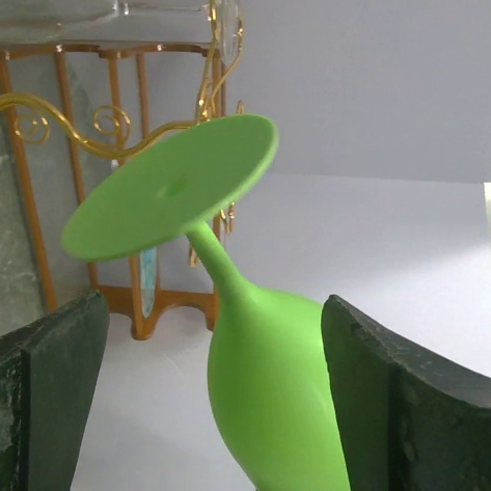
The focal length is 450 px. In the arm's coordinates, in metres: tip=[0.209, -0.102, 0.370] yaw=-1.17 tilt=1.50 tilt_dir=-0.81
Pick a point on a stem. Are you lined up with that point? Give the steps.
Stem: at (227, 278)
Spot straight below the gripper: left of the image
Error right in the image ≈ 0.010 m
Error up in the image ≈ 0.000 m
Image right, in the arm's axes = (cos(yaw), sin(yaw)) = (cos(-1.17), sin(-1.17)) = (0.390, -0.921)
Image up, in the arm's axes = (-sin(yaw), cos(yaw)) = (0.921, 0.390)
Move = error right × image right + error up × image up = 0.010 × (0.390, -0.921) + 0.000 × (0.921, 0.390) = (0.004, -0.009) m
New position = tip + move = (0.209, -0.102) + (0.004, -0.009) = (0.213, -0.111) m
Length of the move = √(0.004² + (-0.009)²) = 0.010 m
Lined up (within 0.02 m)? 0.010 < 0.02, so yes
